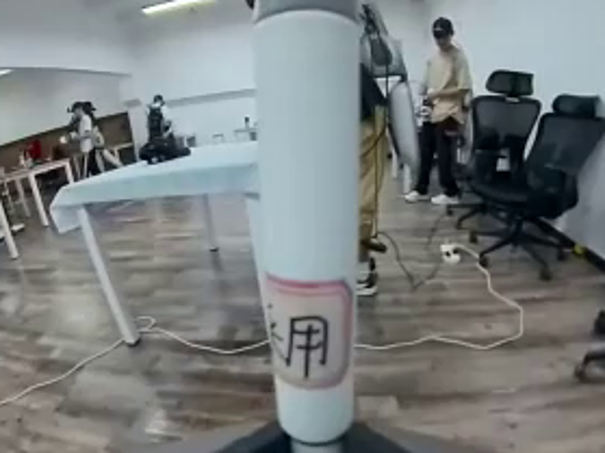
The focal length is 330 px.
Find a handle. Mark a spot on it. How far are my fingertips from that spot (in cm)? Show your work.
Where the fingertips would meet: pixel (301, 415), depth ≈ 10.7 cm
Handle: pixel (302, 239), depth ≈ 8.0 cm
Ahead = object depth - fingertip depth = 8.0 - 10.7 = -2.7 cm
Right of the fingertips ≈ 0.2 cm
Down from the fingertips ≈ -5.9 cm
Straight-line distance = √(ahead² + right² + down²) = √((-2.7)² + 0.2² + (-5.9)²) = 6.5 cm
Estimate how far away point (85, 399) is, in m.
1.053
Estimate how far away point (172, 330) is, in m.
1.463
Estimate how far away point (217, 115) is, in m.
5.624
